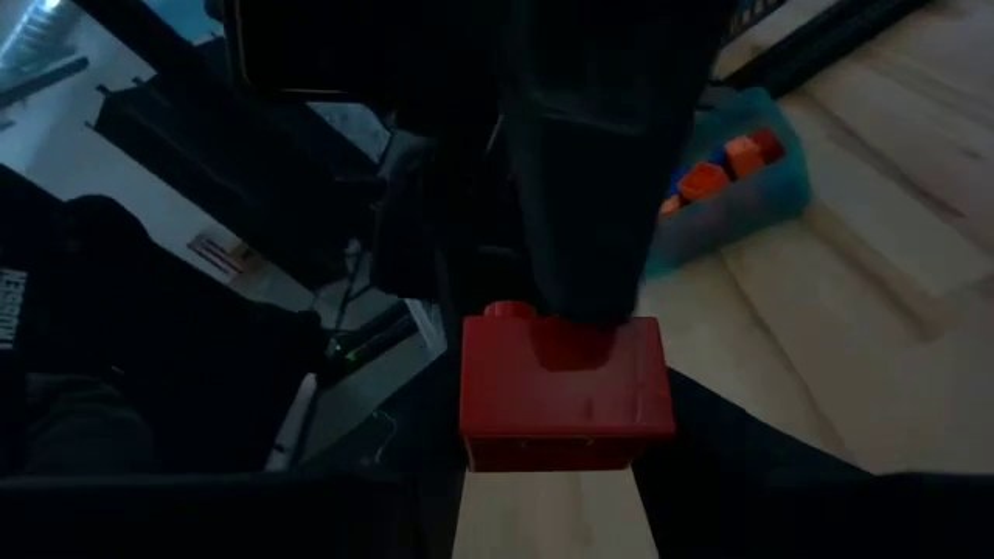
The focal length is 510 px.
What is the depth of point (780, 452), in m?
0.063
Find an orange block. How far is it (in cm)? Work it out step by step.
Pixel: (705, 179)
Endpoints: (686, 199), (719, 166)
Apparent size = √((719 − 686)² + (199 − 166)²) = 47 px
Actual size ≈ 4.1 cm
Distance from the camera = focal length × actual size / apparent size = 510 × 4.1 / 47 = 44.5 cm
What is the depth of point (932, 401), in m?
0.295
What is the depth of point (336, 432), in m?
2.468
